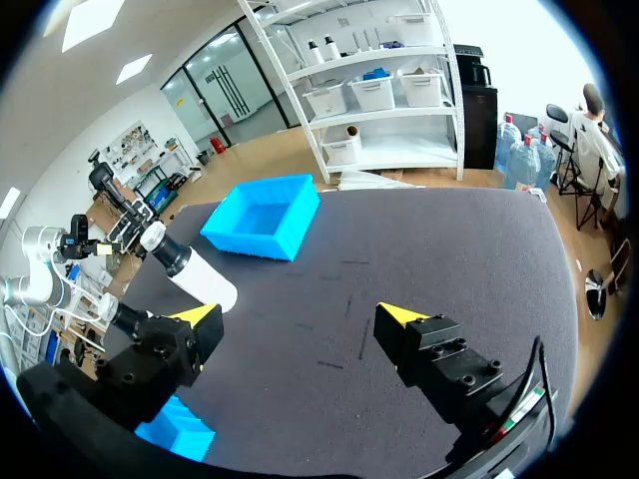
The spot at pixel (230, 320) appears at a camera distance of 33 cm.
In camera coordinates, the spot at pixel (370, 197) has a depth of 41 cm.
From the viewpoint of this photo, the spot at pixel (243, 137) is 383 cm away.
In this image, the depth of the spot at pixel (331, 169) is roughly 170 cm.
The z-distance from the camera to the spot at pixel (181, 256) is 27 cm.
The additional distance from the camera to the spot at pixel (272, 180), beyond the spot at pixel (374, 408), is 29 cm.
